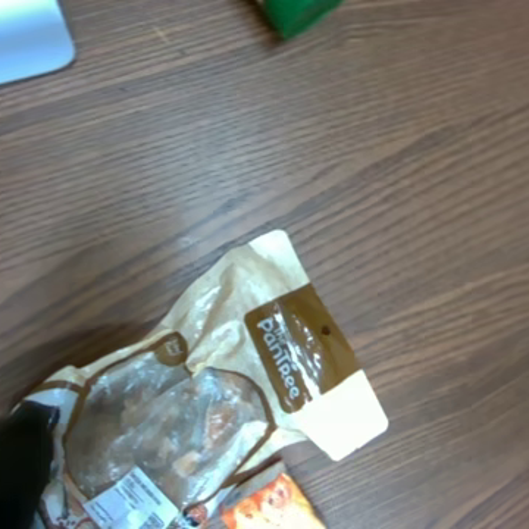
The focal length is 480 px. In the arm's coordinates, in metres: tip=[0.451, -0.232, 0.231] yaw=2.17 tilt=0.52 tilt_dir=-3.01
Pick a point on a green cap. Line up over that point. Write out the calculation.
Green cap: at (299, 21)
Where the gripper would land: (198, 320)
Offset right in the image ≈ 0.062 m
Offset up in the image ≈ 0.199 m
Image right, in the arm's axes = (cos(yaw), sin(yaw)) = (cos(2.17), sin(2.17)) = (-0.564, 0.826)
Image up, in the arm's axes = (-sin(yaw), cos(yaw)) = (-0.826, -0.564)
Move = offset right × image right + offset up × image up = 0.062 × (-0.564, 0.826) + 0.199 × (-0.826, -0.564) = (-0.199, -0.061) m
New position = tip + move = (0.451, -0.232) + (-0.199, -0.061) = (0.252, -0.293) m
Distance to move = √((-0.199)² + (-0.061)²) = 0.208 m
Lined up before the move (within 0.02 m)? 0.208 ≥ 0.02, so no
